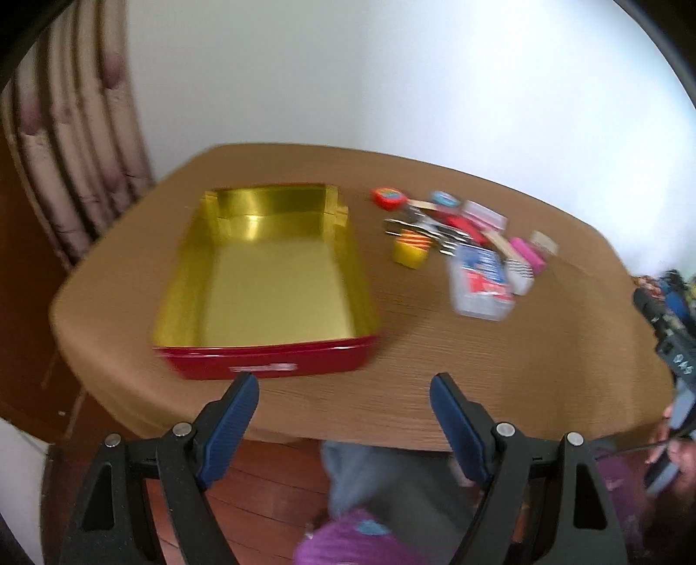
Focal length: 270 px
**Question:** Of the spot at pixel (431,337) and the spot at pixel (505,297), which one is farther from the camera? Reply in plain English.
**Answer:** Measured from the camera, the farther of the spot at pixel (505,297) and the spot at pixel (431,337) is the spot at pixel (505,297).

**Question:** Next: the spot at pixel (466,414) or the spot at pixel (197,318), which is closer to the camera? Reply in plain English.
**Answer:** Between the spot at pixel (466,414) and the spot at pixel (197,318), the lens is nearest to the spot at pixel (466,414).

**Question:** How far into the scene is the spot at pixel (251,121), counting from the camera? Reply in plain English.
**Answer:** The z-distance from the camera to the spot at pixel (251,121) is 506 mm.

**Question:** From where this photo was taken, how far away is the spot at pixel (118,307)? Reply in plain English.
**Answer:** The spot at pixel (118,307) appears at a camera distance of 261 mm.

